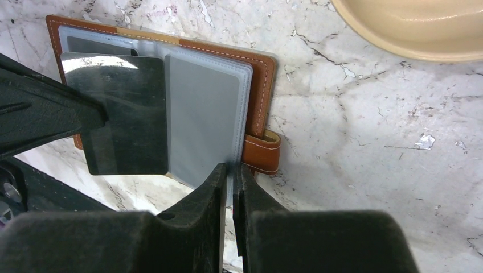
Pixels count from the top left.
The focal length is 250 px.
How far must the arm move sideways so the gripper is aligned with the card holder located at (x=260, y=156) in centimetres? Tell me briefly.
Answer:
Just about 1.7 cm right.
